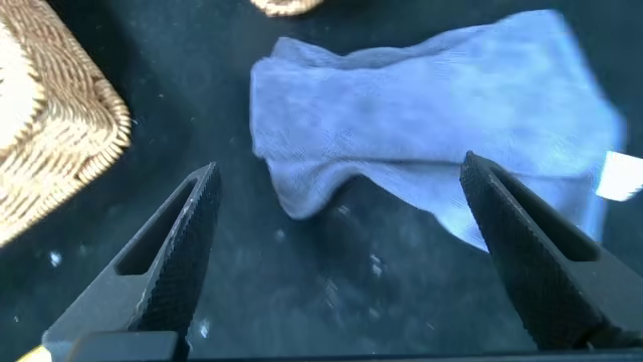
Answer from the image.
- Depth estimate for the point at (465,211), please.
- about 16.5 centimeters
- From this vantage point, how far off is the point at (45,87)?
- about 12.1 centimeters
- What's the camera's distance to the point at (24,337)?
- about 17.6 centimeters
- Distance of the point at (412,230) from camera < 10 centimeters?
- no
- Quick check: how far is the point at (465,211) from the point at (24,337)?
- about 24.6 centimeters
